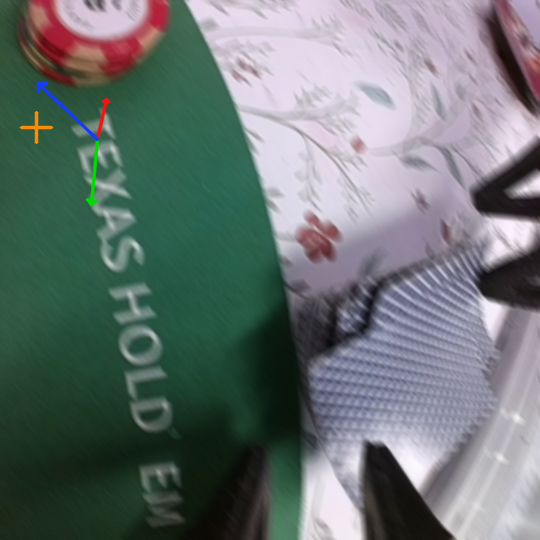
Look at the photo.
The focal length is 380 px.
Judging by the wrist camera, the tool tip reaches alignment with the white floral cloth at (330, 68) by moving up.
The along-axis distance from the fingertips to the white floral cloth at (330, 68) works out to 11 centimeters.
